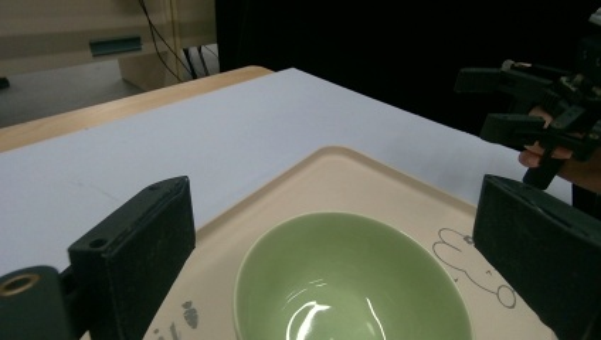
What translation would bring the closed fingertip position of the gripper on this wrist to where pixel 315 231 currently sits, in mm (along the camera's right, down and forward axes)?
(0, 33, 91)

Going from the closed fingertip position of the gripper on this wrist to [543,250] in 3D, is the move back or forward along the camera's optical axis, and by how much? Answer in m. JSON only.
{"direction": "back", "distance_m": 0.042}

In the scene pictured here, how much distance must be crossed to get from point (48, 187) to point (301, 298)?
0.814ft

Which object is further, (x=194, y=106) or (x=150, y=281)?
(x=194, y=106)

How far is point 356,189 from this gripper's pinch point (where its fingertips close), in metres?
0.226

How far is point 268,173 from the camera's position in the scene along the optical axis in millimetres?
336

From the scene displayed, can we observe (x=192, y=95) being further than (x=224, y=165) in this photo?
Yes

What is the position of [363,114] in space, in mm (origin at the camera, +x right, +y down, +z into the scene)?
(101, -90, 495)

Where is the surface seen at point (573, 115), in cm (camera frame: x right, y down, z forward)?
(21.3, -4.3, 23.8)

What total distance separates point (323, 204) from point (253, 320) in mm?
155

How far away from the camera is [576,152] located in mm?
229

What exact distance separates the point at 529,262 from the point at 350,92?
512 millimetres

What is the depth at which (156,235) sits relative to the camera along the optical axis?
0.073 meters

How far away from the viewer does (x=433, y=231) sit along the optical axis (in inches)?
11.58

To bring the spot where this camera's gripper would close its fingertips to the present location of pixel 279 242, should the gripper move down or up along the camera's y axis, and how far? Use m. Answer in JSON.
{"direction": "down", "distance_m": 0.038}

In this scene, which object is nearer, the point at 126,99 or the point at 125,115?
the point at 125,115

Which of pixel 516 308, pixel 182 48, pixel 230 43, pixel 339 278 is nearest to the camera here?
pixel 339 278

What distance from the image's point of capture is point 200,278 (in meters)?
0.223

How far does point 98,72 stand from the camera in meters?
1.883

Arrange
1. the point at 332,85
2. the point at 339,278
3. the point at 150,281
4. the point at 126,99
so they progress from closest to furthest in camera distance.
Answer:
the point at 150,281 < the point at 339,278 < the point at 126,99 < the point at 332,85

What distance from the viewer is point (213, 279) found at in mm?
223

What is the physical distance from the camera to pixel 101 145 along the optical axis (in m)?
0.337

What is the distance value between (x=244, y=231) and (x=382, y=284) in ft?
0.396

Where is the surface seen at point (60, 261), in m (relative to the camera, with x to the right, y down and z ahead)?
(-0.174, 0.066, 0.221)

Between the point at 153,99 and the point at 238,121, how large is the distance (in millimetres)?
157

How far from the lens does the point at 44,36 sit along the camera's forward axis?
1.050 meters

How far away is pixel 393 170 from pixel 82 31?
4.278 ft
